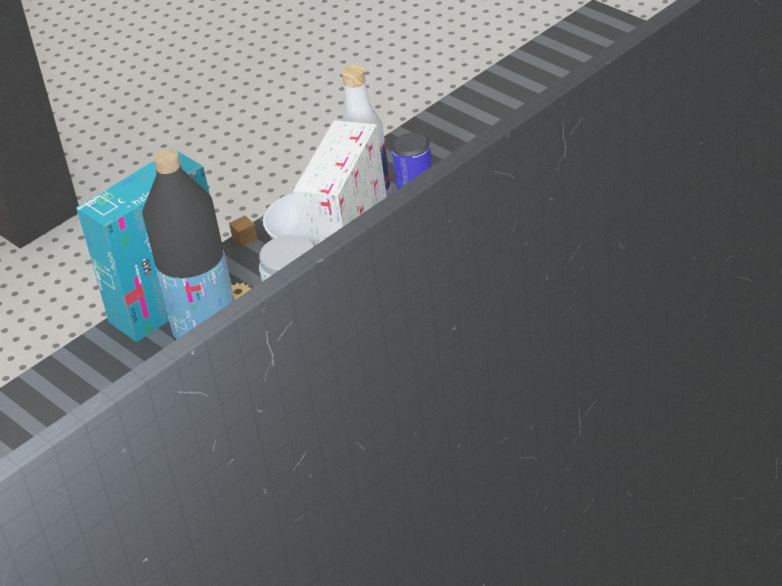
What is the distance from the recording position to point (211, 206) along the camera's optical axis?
2.15 meters

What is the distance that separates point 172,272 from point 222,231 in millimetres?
1702

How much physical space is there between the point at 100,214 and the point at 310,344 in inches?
30.89

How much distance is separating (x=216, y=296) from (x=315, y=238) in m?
0.15

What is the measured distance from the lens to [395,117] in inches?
162.55

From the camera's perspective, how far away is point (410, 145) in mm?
2371

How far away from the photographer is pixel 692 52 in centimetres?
174.8

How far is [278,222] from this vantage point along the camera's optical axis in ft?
8.10

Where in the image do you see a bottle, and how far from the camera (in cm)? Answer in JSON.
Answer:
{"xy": [185, 245], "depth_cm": 213.8}

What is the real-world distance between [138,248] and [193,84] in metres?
2.14

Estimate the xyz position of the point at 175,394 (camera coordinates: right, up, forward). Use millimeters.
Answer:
(-174, -82, 1412)

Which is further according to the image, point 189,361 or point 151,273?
point 151,273

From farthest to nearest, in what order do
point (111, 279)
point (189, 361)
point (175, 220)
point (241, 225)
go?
1. point (241, 225)
2. point (111, 279)
3. point (175, 220)
4. point (189, 361)

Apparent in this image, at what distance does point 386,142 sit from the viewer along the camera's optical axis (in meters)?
2.62

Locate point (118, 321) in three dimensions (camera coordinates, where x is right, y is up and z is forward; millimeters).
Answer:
(-364, -39, 2335)

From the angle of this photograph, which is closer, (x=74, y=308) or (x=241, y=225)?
(x=241, y=225)

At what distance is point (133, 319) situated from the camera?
7.558 feet

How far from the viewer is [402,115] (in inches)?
162.67
